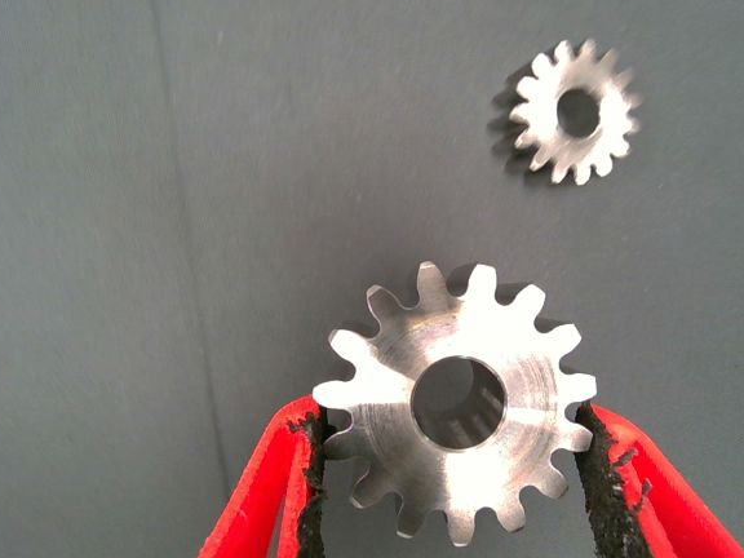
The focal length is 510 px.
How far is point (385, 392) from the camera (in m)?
0.086
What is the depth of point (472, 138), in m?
0.177
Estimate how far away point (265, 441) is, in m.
0.078
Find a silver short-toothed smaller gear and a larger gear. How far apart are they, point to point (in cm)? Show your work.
Silver short-toothed smaller gear: at (590, 75), depth: about 15.4 cm
Larger gear: at (461, 479), depth: about 8.6 cm
Gap across the image: about 11.0 cm
Depth gap = 15.4 - 8.6 = 6.8 cm
Distance = sqrt(gap across the image^2 + depth gap^2) = sqrt(11.0^2 + 6.8^2) = 12.9 cm
